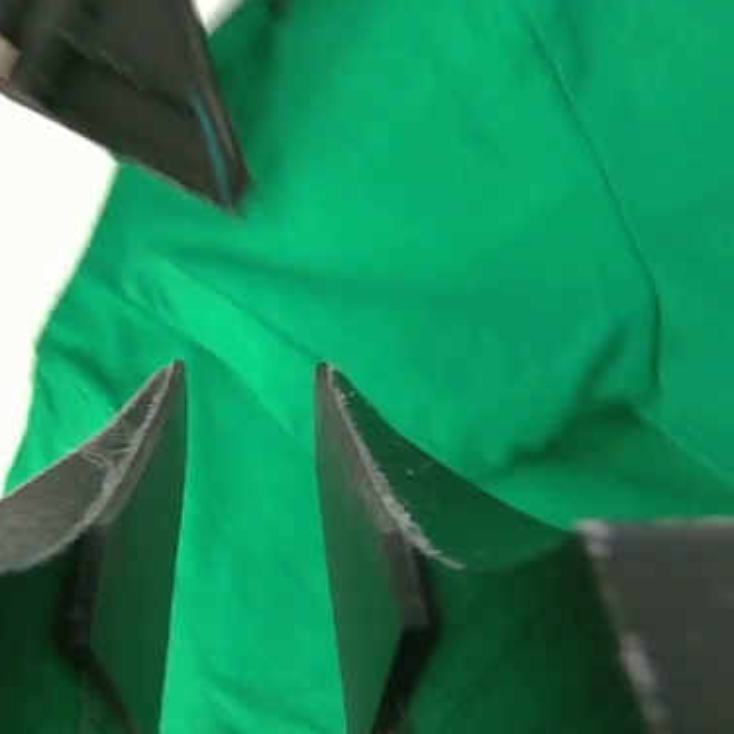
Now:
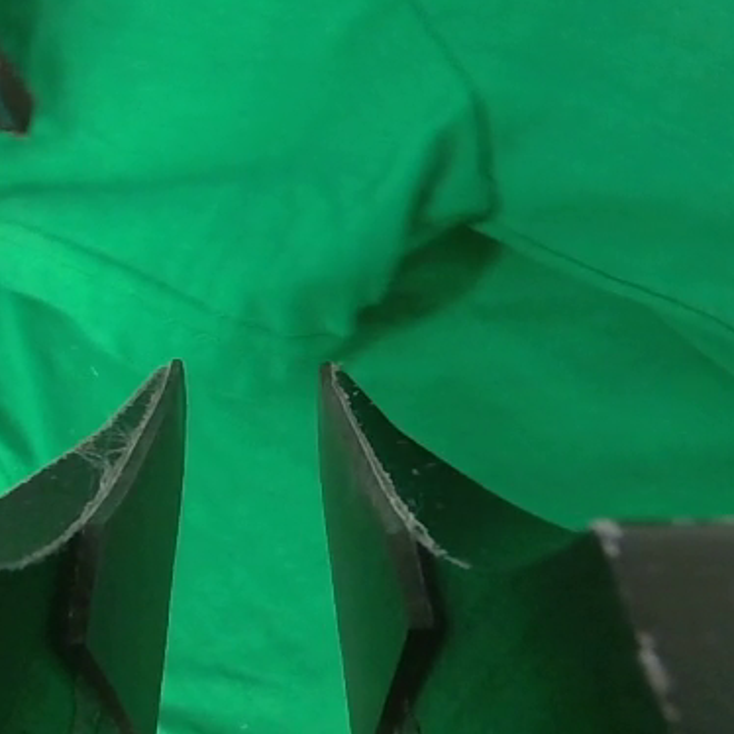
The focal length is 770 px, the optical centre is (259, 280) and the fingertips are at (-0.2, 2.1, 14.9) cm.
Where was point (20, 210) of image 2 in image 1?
[217, 277]
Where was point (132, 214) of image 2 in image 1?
[318, 306]
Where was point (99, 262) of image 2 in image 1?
[279, 339]
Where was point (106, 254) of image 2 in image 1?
[288, 333]
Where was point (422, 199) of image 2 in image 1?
[594, 375]
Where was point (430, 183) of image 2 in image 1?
[604, 362]
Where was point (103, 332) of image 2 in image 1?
[274, 402]
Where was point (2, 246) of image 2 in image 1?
[194, 301]
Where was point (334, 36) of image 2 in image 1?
[535, 206]
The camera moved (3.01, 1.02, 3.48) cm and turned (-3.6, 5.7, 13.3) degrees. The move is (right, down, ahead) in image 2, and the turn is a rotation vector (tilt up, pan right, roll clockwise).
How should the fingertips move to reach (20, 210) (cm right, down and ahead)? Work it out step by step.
Same point in image 1: (217, 277)
Lens distortion: small
Corrected for the turn = (217, 277) rotated by (3.6, -5.7, -13.3) degrees = (135, 247)
Shift in x = 135 - 20 = 115 px
Pixels from centre = 135 - 259 = -124 px
Depth = (focal length * move right - pixels from centre * move ahead) / shift = (770 * 3.01 - (-124) * 3.48) / 115 = (2317.7 - (-431.52)) / 115 = 2749.22 / 115 = 23.9 cm
Right of the camera = (x - centre x) * depth / focal length = (20 - 259) * 23.9 / 770 = -7.4 cm
Down from the camera = (y - centre y) * depth / focal length = (210 - 280) * 23.9 / 770 = -2.2 cm
Offset = (right, down, depth) - fingertips = (-7.4, -2.2, 23.9) - (-0.2, 2.1, 14.9) = (-7.2, -4.3, 9.0) cm
Would the fingertips close on that exact spot? no
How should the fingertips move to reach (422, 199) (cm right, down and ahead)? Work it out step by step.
Same point in image 1: (594, 375)
Lens distortion: small
Corrected for the turn = (594, 375) rotated by (3.6, -5.7, -13.3) degrees = (513, 256)
Shift in x = 513 - 422 = 91 px
Pixels from centre = 513 - 259 = 254 px
Depth = (focal length * move right - pixels from centre * move ahead) / shift = (770 * 3.01 - 254 * 3.48) / 91 = (2317.7 - 883.92) / 91 = 1433.78 / 91 = 15.8 cm
Right of the camera = (x - centre x) * depth / focal length = (422 - 259) * 15.8 / 770 = 3.3 cm
Down from the camera = (y - centre y) * depth / focal length = (199 - 280) * 15.8 / 770 = -1.7 cm
Offset = (right, down, depth) - fingertips = (3.3, -1.7, 15.8) - (-0.2, 2.1, 14.9) = (3.5, -3.8, 0.9) cm
Would the fingertips close on that exact spot? no
